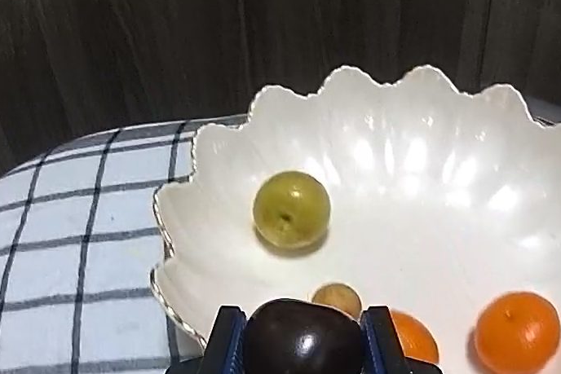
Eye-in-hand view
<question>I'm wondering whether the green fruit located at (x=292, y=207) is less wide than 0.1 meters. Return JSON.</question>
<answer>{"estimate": true}</answer>
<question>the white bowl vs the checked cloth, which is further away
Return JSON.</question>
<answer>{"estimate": "white bowl"}</answer>
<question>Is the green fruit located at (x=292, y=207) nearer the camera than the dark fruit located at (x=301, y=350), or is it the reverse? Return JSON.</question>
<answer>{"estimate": "dark fruit"}</answer>
